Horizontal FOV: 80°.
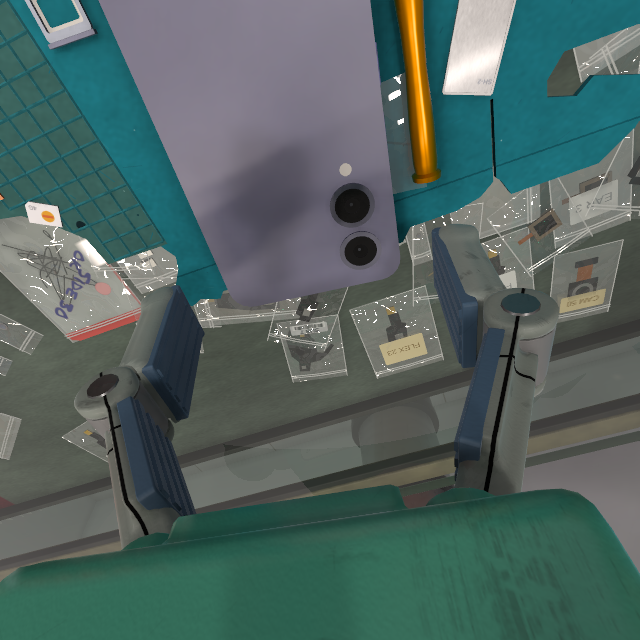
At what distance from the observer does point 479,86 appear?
0.131 meters

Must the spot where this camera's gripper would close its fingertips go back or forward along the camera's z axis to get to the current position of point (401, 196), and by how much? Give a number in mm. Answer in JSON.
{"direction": "forward", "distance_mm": 27}

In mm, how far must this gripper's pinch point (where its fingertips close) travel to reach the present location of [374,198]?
49

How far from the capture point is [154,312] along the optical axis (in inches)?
4.63

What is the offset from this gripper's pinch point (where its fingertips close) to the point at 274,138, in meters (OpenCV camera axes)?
(-0.012, -0.055, 0.005)

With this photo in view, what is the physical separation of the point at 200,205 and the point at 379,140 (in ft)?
0.229

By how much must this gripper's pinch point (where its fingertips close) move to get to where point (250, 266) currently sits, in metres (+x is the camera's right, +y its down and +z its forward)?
(-0.026, -0.015, 0.034)

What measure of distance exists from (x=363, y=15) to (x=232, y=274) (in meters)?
0.100

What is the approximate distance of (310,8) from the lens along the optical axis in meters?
0.111

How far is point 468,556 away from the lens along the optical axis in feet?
0.122

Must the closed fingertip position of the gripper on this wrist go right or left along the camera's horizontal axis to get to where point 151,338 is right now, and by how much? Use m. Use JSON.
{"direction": "left", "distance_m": 0.044}

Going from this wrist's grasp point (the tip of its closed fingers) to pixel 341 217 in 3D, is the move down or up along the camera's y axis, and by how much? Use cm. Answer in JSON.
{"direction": "up", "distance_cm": 3.2}

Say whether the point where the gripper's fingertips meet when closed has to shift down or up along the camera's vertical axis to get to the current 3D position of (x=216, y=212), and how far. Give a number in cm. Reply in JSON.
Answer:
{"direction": "up", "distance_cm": 3.4}

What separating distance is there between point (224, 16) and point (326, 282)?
9.6cm

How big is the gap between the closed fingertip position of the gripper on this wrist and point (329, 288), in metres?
0.043

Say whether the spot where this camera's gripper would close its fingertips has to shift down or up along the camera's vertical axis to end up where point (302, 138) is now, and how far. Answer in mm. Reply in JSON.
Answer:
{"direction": "up", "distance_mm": 55}

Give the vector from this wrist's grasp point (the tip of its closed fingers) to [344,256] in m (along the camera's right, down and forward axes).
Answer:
(0.014, -0.019, 0.032)

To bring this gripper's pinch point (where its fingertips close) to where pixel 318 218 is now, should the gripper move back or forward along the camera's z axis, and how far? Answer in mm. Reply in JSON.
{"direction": "forward", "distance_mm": 23}

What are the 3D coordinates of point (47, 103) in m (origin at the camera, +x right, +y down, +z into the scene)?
(-0.093, -0.074, 0.130)

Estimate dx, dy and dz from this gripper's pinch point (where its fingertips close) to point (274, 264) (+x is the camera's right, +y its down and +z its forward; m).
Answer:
(-0.016, -0.016, 0.034)
